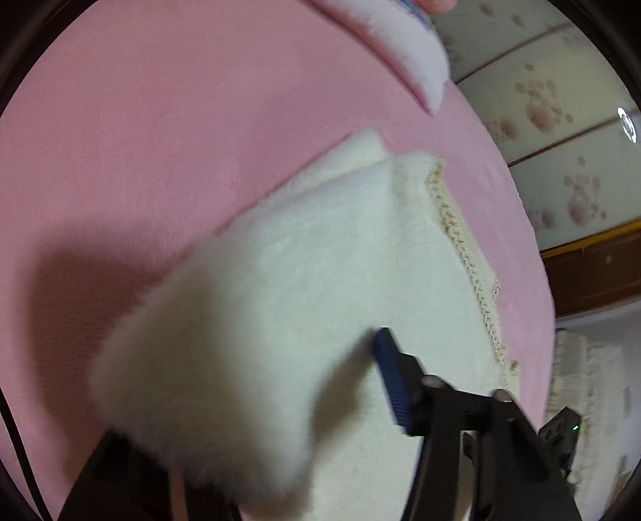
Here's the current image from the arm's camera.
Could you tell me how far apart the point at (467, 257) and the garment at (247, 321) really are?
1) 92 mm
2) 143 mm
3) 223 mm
3
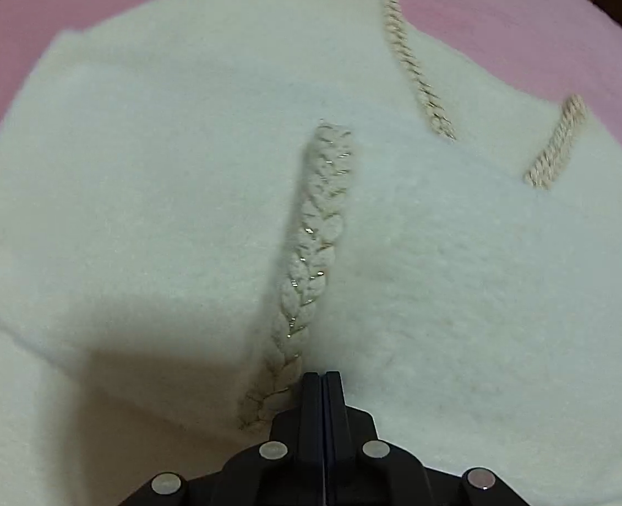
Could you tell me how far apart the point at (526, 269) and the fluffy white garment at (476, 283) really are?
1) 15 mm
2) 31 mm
2
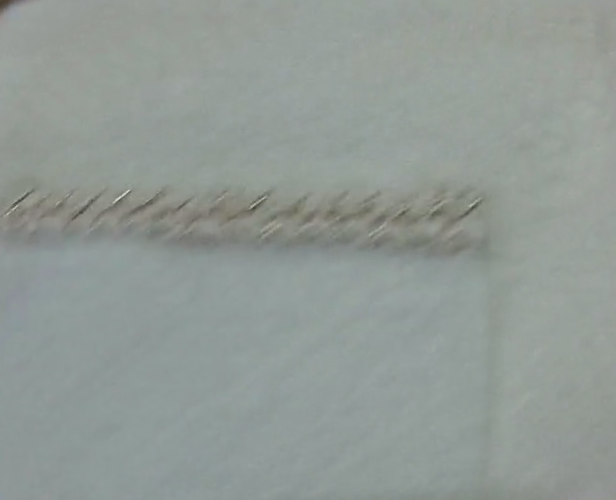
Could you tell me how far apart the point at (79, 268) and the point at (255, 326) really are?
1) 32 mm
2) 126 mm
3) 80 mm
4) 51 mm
4
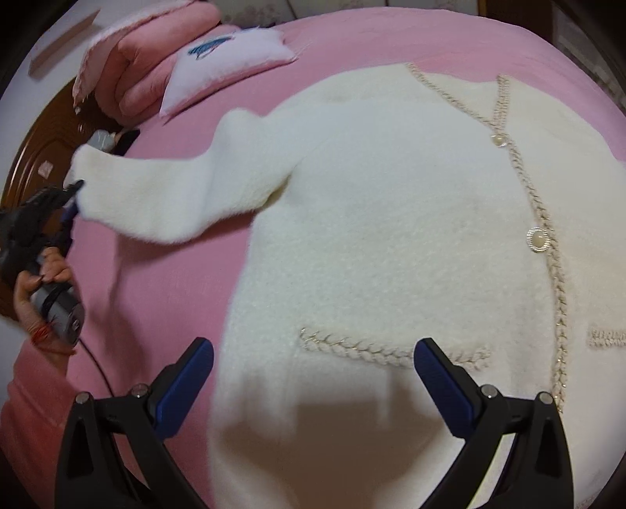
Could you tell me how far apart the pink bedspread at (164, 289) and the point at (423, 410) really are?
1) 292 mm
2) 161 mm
1
